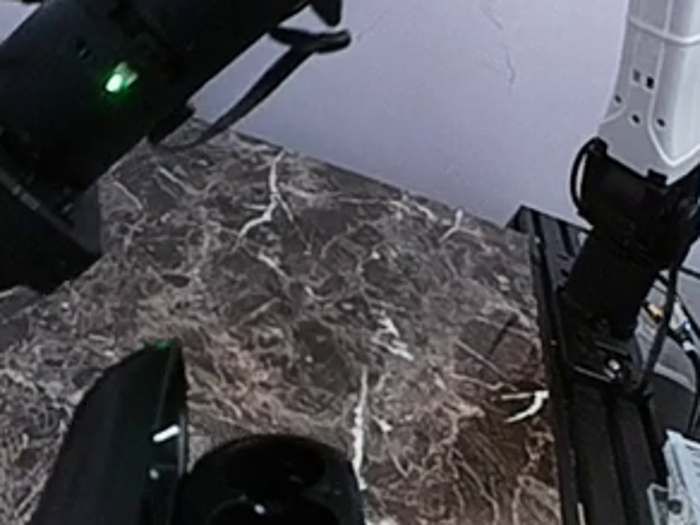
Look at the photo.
The z-distance from the camera to the surface at (535, 382) is 20.3 inches.
The distance between the camera and the surface at (61, 200) comes out to 9.5 inches.
The surface at (145, 121) lies at roughly 9.7 inches from the camera.
